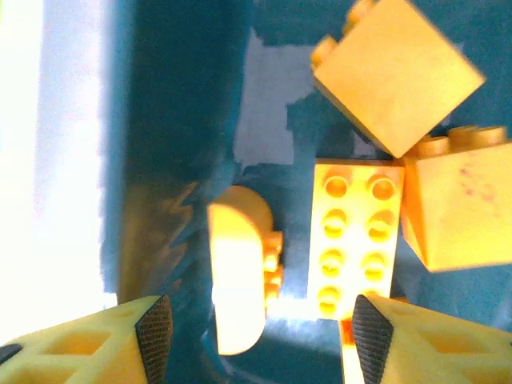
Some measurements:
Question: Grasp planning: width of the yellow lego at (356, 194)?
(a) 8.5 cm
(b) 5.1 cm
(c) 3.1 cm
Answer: (c)

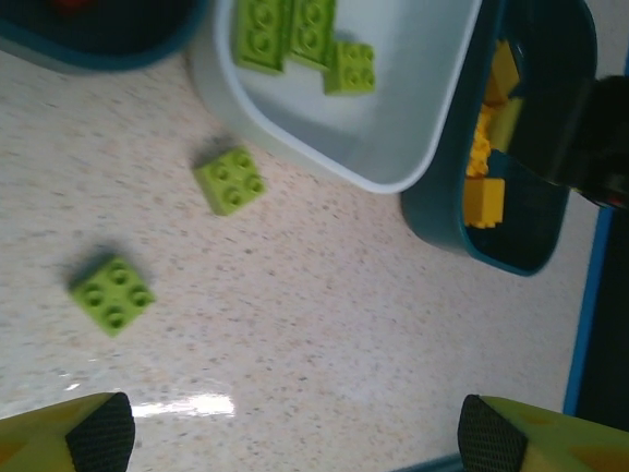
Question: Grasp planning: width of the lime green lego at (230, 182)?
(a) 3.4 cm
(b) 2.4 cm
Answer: (a)

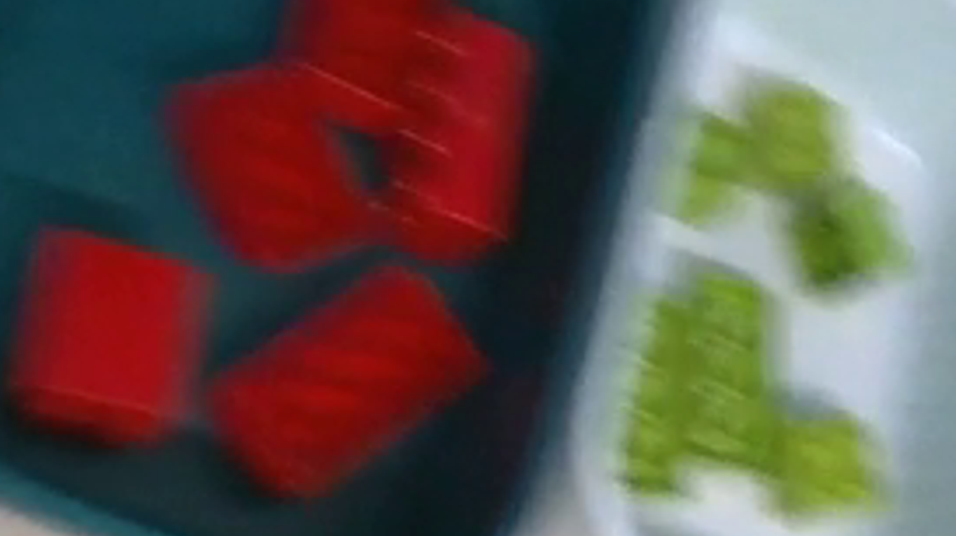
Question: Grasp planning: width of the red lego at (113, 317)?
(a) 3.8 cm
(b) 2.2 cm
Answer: (a)

